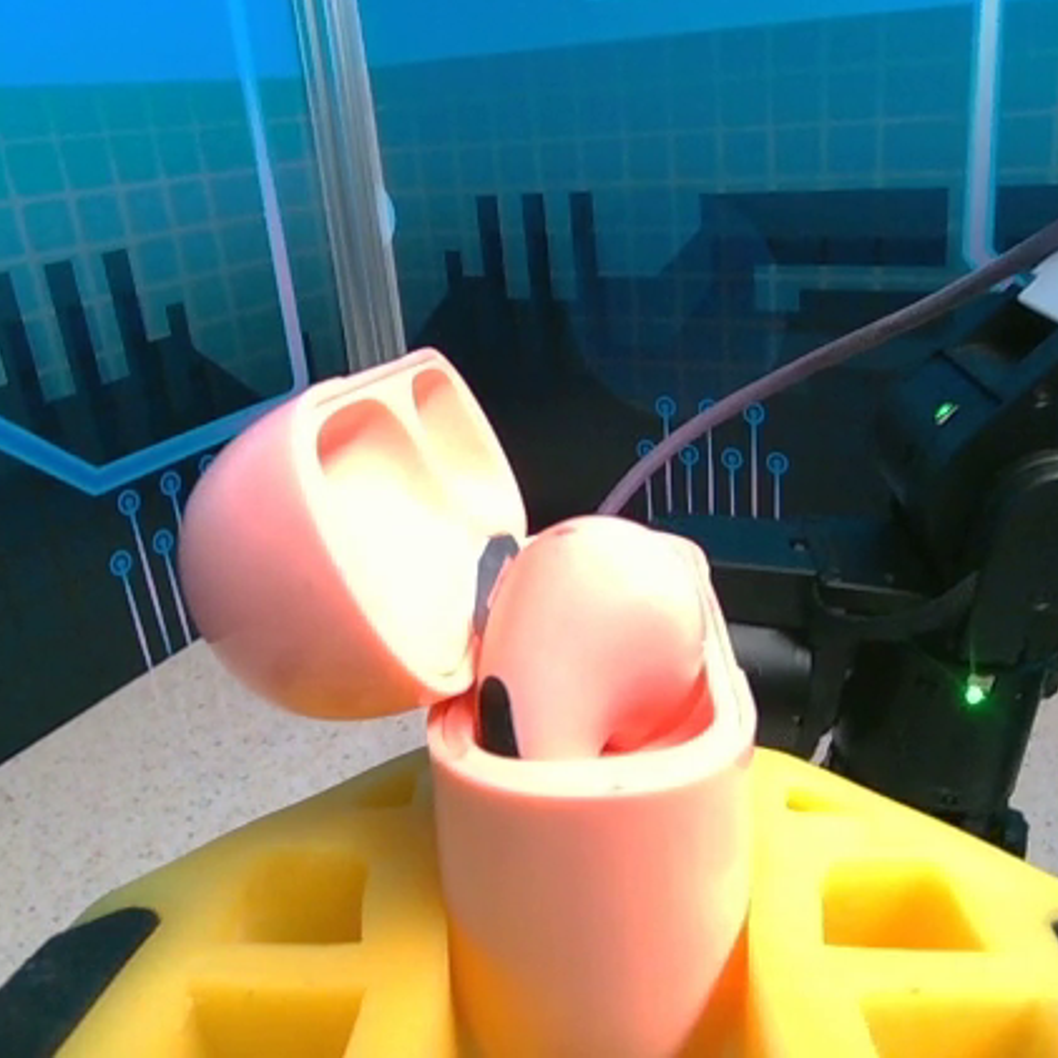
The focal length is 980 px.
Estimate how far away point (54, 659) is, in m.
0.642
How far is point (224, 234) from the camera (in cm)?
74.3
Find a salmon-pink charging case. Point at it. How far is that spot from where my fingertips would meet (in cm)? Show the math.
Where the fingertips would meet: at (601, 812), depth: about 9.3 cm
Salmon-pink charging case: at (340, 529), depth: about 5.4 cm
Ahead = object depth - fingertip depth = 5.4 - 9.3 = -3.9 cm
Right of the fingertips: about -1.5 cm
Down from the fingertips: about -3.0 cm
Distance = sqrt(ahead^2 + right^2 + down^2) = sqrt((-3.9)^2 + (-1.5)^2 + (-3.0)^2) = 5.1 cm
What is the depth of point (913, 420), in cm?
27.4
